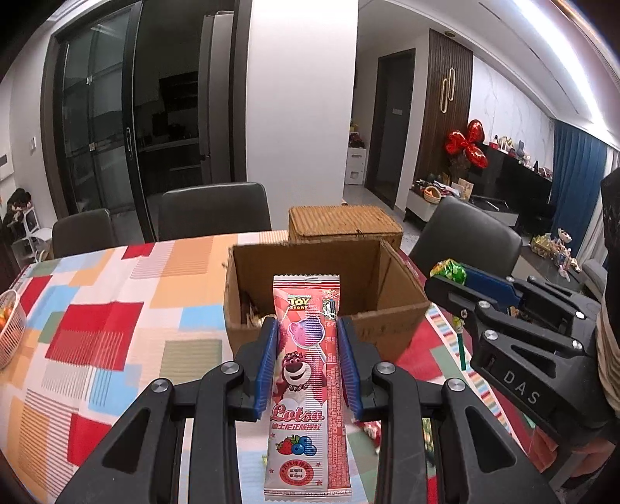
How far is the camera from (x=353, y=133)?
3350 millimetres

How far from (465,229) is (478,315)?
0.75 metres

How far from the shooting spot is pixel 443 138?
2.05m

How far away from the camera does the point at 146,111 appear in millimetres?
2282

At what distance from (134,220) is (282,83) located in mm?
1346

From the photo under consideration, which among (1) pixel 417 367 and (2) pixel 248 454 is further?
(1) pixel 417 367

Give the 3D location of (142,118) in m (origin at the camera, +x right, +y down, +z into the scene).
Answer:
(-2.384, -2.093, 2.333)

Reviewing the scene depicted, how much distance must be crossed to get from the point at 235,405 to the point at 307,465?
0.04 m

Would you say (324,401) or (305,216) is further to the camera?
(305,216)

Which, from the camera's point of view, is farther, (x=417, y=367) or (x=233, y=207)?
(x=233, y=207)

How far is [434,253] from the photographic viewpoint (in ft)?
2.58

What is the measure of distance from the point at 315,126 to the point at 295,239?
1.00 meters

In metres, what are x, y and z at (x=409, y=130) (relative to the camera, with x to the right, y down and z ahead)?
(1.158, -1.507, 2.207)

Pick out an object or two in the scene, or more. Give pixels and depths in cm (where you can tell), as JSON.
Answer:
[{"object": "open cardboard box", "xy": [391, 337], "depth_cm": 27.2}, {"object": "pink Lotso snack packet", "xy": [305, 392], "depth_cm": 9.4}, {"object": "patchwork tablecloth", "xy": [96, 329]}, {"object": "lollipop", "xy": [450, 270], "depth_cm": 14.3}]

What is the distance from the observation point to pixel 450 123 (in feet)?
6.35

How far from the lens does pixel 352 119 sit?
3.51 meters

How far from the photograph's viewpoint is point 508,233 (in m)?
0.55

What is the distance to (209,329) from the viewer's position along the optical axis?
38.5 cm
